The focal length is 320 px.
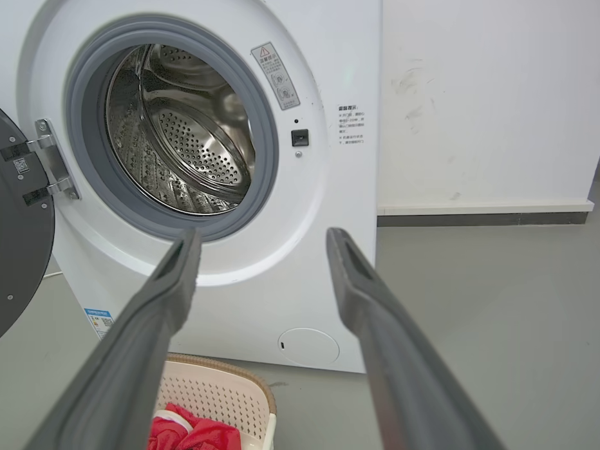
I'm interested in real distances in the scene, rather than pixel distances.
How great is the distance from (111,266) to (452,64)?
0.946 metres

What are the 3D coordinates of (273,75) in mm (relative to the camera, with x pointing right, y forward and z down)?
(-33, 385, -183)

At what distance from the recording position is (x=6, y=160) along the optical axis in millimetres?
399

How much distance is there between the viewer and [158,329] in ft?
0.245

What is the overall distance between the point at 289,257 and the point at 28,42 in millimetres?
482

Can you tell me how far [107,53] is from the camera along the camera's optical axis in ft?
1.274

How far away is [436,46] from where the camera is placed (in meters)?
0.842

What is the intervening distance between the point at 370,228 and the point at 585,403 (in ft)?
1.665

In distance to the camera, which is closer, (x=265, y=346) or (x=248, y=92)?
(x=248, y=92)

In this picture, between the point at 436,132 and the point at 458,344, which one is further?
the point at 436,132

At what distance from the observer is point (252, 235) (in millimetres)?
507

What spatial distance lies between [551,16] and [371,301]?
105.3cm

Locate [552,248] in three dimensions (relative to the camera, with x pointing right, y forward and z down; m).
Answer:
(0.694, 0.956, 0.066)

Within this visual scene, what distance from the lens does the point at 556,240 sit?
0.985 m

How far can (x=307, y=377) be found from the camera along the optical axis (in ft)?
2.135

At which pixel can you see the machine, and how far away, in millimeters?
(344, 217), 451 millimeters

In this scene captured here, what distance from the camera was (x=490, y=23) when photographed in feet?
2.654

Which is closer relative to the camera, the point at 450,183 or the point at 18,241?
the point at 18,241
